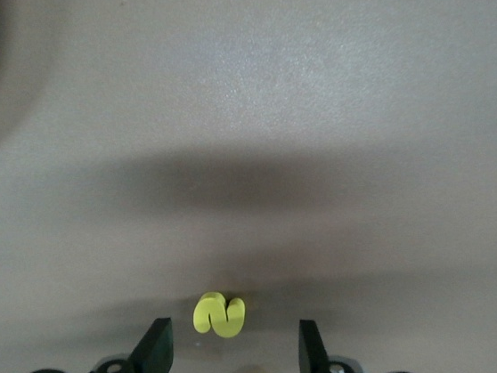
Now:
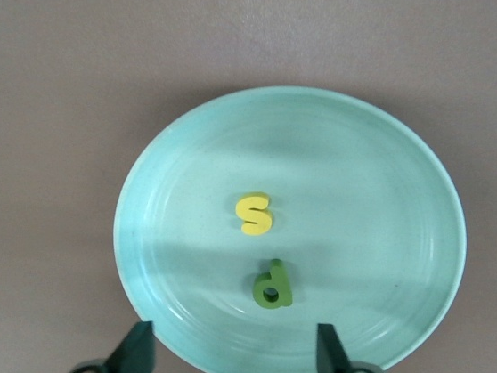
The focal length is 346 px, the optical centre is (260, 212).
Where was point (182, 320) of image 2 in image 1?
out of view
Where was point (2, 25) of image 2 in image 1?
[492, 129]
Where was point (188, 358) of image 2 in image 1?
out of view
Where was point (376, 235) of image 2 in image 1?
out of view
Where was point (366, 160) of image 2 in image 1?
out of view
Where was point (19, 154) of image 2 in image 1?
[484, 280]
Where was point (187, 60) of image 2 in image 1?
out of view
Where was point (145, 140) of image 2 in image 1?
out of view
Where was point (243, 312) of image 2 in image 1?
out of view
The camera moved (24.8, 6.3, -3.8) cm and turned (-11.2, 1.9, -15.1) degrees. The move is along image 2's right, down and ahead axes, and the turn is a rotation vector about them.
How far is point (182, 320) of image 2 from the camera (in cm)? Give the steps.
Match in image 1: out of view, so can't triangulate
Depth: about 23.6 cm
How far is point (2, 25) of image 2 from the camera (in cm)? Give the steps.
Match in image 1: (492, 129)
Lens distortion: small
Without the rotation = (492, 129) rotated by (11.2, -1.9, 15.1) degrees = (510, 123)
Parallax in x = 510 - 2 = 508 px
Pixels from centre = 510 - 260 = 250 px
Depth = (focal length * move right - pixels from centre * move ahead) / parallax = (346 * 24.8 - 250 * (-3.8)) / 508 = (8580.8 - (-950)) / 508 = 9530.8 / 508 = 18.8 cm
